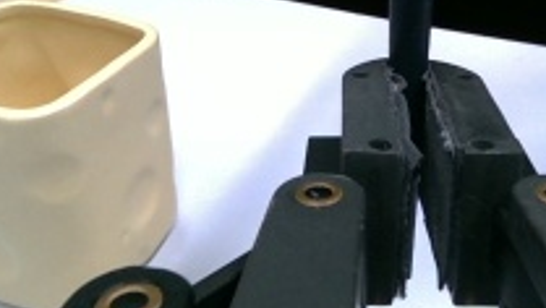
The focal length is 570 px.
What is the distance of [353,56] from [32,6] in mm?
264

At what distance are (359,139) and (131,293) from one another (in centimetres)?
3.9

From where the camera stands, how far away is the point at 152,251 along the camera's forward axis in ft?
0.95

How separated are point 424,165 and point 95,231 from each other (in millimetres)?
171

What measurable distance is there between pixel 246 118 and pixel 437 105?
0.997 ft

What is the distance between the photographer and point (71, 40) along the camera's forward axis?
0.903 feet

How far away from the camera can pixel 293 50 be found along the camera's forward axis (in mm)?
473

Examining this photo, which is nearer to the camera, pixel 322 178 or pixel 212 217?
pixel 322 178

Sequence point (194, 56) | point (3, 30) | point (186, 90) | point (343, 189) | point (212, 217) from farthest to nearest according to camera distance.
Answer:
point (194, 56), point (186, 90), point (212, 217), point (3, 30), point (343, 189)

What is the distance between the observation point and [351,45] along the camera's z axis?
18.99 inches

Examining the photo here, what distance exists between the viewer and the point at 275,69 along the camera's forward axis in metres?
0.45

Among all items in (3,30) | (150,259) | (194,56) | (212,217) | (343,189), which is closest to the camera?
(343,189)

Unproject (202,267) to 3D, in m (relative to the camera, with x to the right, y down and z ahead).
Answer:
(-0.033, 0.055, 0.294)

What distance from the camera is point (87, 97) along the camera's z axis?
0.21m

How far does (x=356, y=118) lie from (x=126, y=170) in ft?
0.56

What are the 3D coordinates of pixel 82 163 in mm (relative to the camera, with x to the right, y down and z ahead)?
(-68, 3, 221)

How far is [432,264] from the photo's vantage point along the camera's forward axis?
0.954ft

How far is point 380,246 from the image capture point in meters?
0.09

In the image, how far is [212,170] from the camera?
0.35 metres

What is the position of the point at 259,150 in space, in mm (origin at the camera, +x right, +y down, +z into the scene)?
(-7, -3, 368)

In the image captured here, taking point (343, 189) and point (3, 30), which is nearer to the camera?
point (343, 189)

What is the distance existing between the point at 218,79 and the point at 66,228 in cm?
22.6

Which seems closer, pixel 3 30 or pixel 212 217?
pixel 3 30
